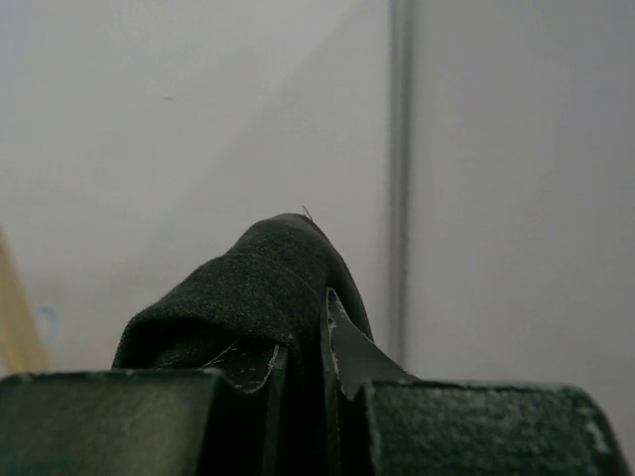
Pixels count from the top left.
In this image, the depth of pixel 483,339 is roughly 57 cm.
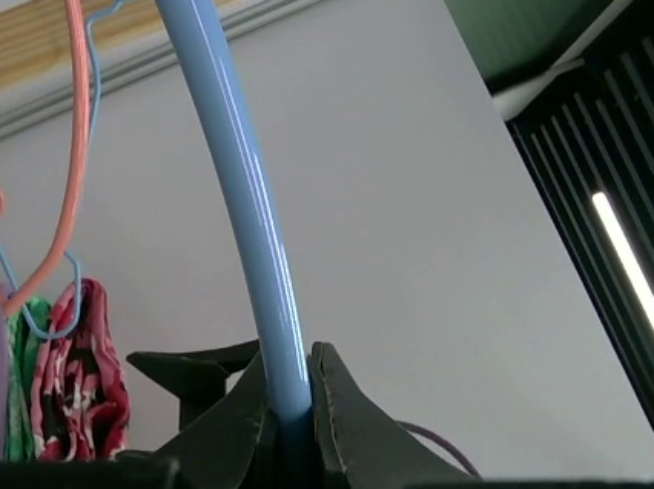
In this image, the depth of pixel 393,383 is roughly 94 cm.
